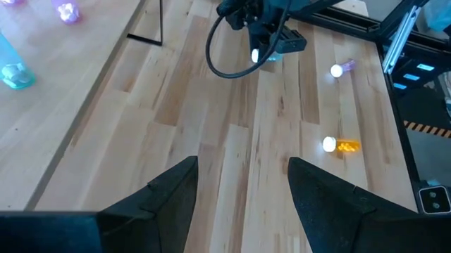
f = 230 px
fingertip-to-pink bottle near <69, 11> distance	0.275 metres.
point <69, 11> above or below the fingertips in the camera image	Above.
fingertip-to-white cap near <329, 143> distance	0.355 metres.
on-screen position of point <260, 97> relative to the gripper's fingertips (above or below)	Above.
